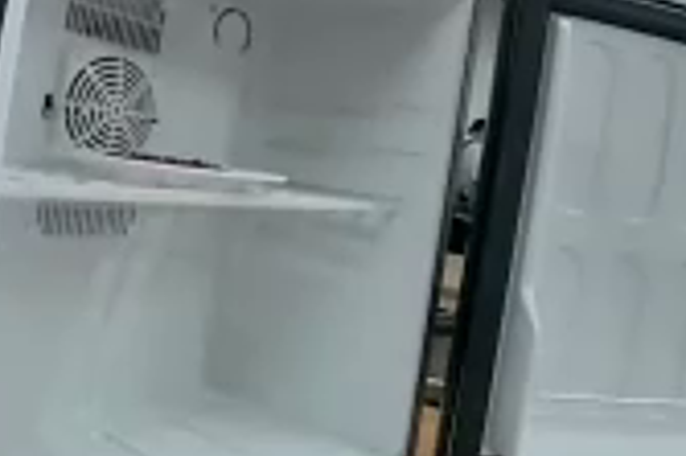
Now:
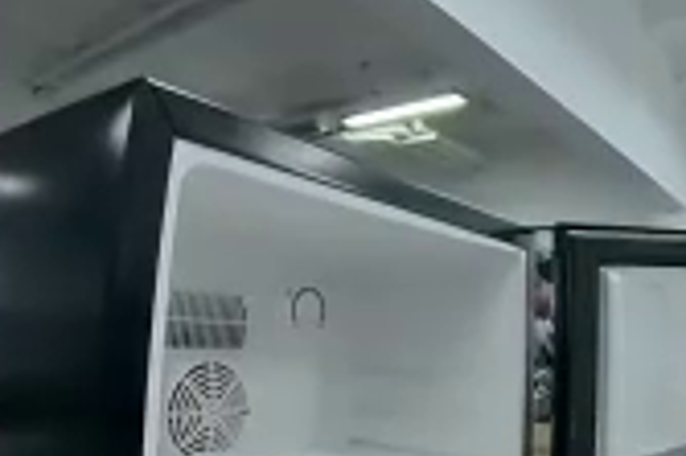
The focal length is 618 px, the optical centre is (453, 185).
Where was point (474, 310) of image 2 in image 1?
[412, 46]
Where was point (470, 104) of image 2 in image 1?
out of view
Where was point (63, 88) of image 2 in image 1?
out of view
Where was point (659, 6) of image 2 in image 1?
out of view
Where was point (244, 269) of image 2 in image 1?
out of view
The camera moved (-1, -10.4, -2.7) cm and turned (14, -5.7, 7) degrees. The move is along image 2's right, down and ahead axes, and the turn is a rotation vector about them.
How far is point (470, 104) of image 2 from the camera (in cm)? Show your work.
Same point in image 1: out of view, so can't triangulate
Depth ≈ 494.7 cm
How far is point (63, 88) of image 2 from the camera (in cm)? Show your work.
Same point in image 1: out of view, so can't triangulate
Depth ≈ 466.0 cm
